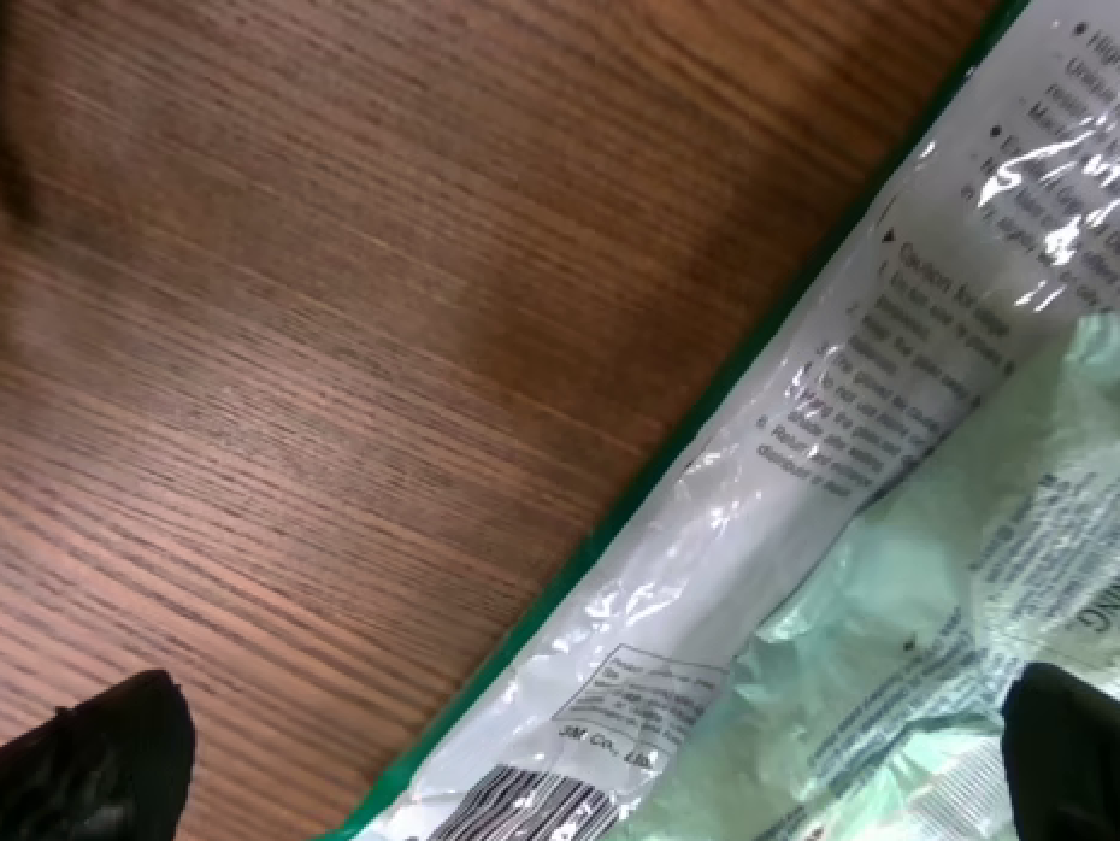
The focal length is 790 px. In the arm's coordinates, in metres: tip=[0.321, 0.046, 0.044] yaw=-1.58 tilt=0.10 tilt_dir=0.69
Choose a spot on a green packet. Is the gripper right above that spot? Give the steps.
Green packet: pixel (1111, 540)
Where the gripper would land: (605, 552)
Gap right in the picture ≈ 0.067 m
Gap up in the picture ≈ 0.018 m
Picture right, in the arm's axes = (cos(yaw), sin(yaw)) = (cos(-1.58), sin(-1.58)) = (-0.009, -1.000)
Picture up, in the arm's axes = (-sin(yaw), cos(yaw)) = (1.000, -0.009)
Move = gap right * picture right + gap up * picture up = 0.067 * (-0.009, -1.000) + 0.018 * (1.000, -0.009) = (0.017, -0.067) m
New position = tip + move = (0.321, 0.046) + (0.017, -0.067) = (0.338, -0.021) m
Length of the move = sqrt(0.017^2 + (-0.067)^2) = 0.069 m
Lined up (within 0.02 m)? 0.069 >= 0.02, so no
